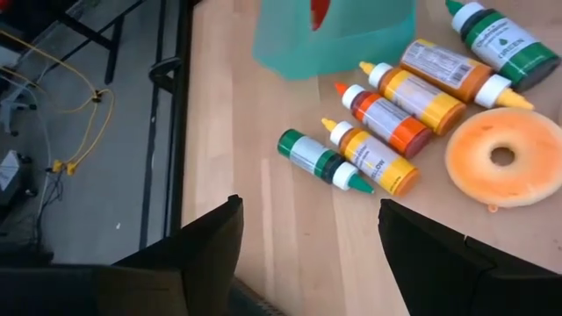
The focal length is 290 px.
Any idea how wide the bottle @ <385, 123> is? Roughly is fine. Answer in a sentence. I'd put it at 34 millimetres.
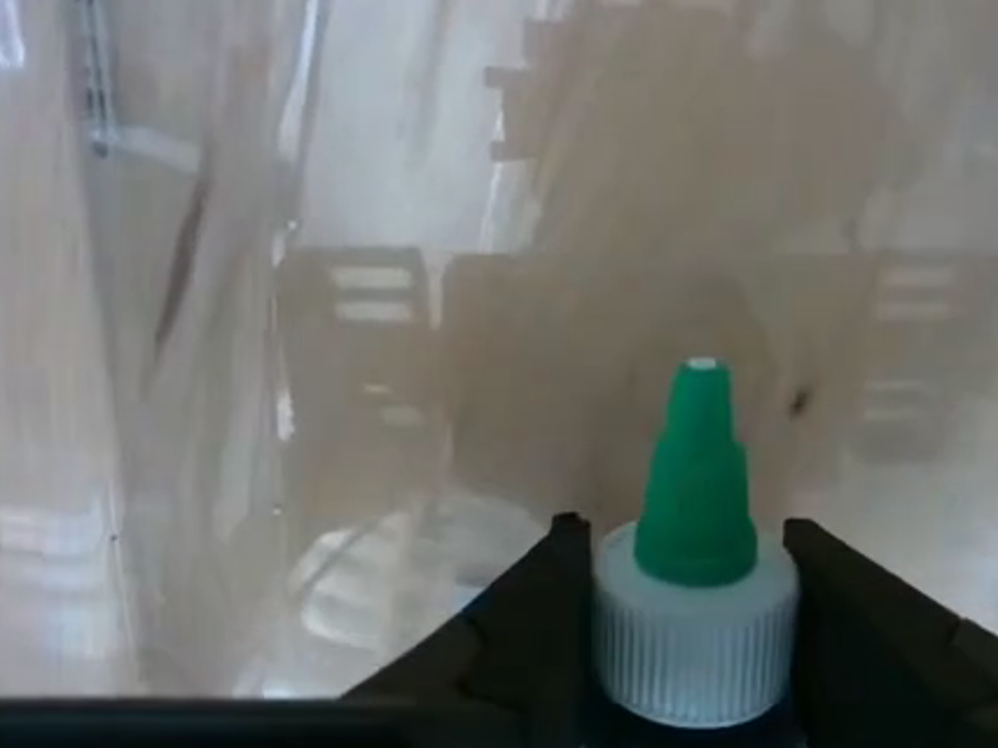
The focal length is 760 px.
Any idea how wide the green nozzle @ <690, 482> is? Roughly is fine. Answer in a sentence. I'd put it at 11 millimetres.
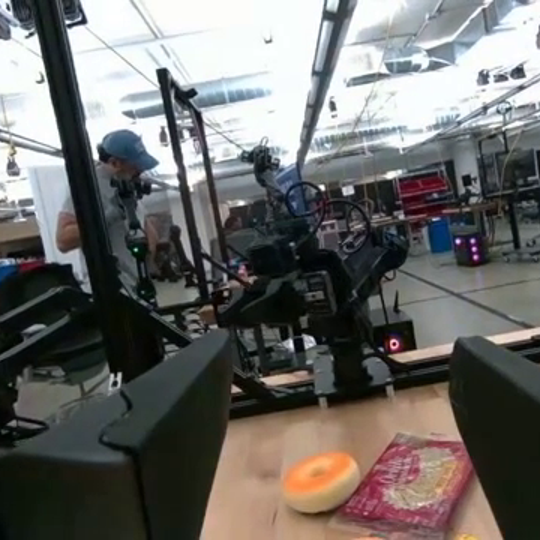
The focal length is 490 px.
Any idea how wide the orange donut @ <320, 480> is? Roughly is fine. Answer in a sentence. I'd put it at 85 millimetres.
